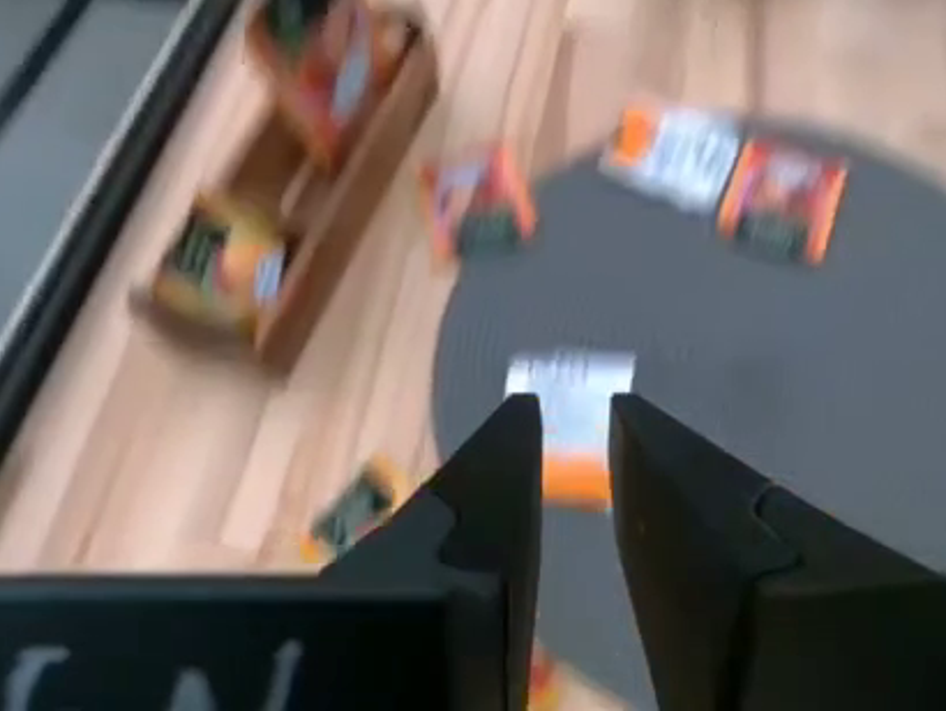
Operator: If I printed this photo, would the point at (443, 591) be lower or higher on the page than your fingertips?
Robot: lower
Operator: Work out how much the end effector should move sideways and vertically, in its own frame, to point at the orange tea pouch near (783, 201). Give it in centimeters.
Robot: 16.0 right; 4.4 down
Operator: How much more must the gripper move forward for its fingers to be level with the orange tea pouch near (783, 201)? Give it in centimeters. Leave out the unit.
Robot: 36.3
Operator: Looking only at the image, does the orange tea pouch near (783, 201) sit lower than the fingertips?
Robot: no
